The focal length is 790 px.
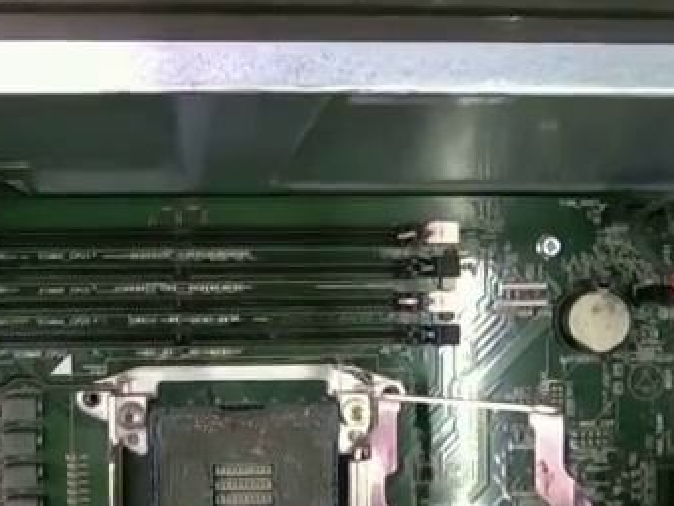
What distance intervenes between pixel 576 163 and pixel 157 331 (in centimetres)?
12.9

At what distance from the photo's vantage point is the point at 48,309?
234mm

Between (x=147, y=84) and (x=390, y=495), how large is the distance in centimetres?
18.7

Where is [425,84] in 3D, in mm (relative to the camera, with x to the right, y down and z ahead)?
(11, -21, 104)

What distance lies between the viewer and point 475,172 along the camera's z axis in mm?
231

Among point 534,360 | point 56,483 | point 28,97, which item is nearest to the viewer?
point 28,97

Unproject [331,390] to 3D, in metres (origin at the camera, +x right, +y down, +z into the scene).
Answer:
(-0.002, 0.043, 0.247)

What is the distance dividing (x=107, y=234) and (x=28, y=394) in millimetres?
55

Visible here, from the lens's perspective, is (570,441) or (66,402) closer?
(66,402)

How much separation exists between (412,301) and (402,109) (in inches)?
4.09

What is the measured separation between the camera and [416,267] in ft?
0.812

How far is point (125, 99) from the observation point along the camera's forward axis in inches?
3.98

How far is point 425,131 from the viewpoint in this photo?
0.577 ft

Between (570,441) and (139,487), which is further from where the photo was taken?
(570,441)

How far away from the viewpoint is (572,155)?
0.680 feet

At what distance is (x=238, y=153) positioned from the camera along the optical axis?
0.627ft

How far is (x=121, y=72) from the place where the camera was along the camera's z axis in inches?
3.79
